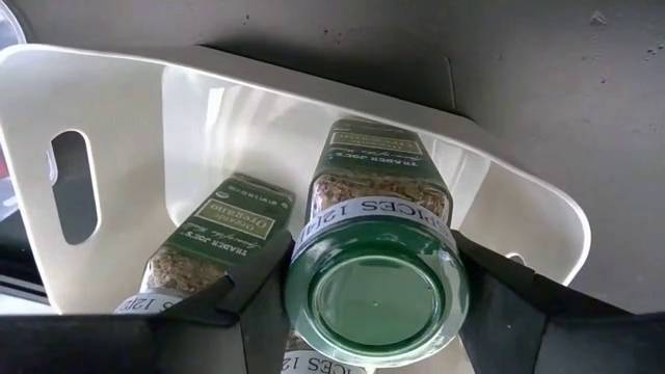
For this image, determine the depth of the spot at pixel [521, 80].
A. 0.28 m
B. 0.15 m
C. 0.52 m
B
What is the Euclidean distance between the spot at pixel [259, 97] and the spot at pixel [480, 121]?
A. 0.16 m
B. 0.23 m
C. 0.11 m
C
How much distance separates the camera from the spot at pixel [259, 97]?
A. 0.29 m
B. 0.10 m
C. 0.18 m
C
How much distance separates the camera from the spot at pixel [92, 305]?
A. 0.16 m
B. 0.26 m
C. 0.10 m
D. 0.06 m
A
From this vantage point, how far off is the spot at pixel [480, 121]?
A. 0.24 m
B. 0.17 m
C. 0.12 m
B
